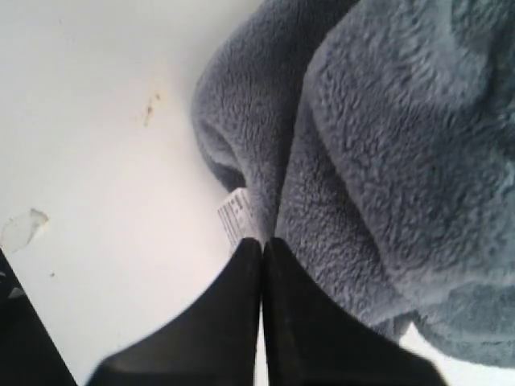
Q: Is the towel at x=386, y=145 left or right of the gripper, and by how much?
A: 1.5 in to the right
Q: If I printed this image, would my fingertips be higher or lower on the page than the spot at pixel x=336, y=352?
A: higher
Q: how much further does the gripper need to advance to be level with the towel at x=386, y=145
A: 0.6 in
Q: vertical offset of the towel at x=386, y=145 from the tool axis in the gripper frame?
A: 1.6 in up
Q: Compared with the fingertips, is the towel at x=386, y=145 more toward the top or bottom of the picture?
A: top
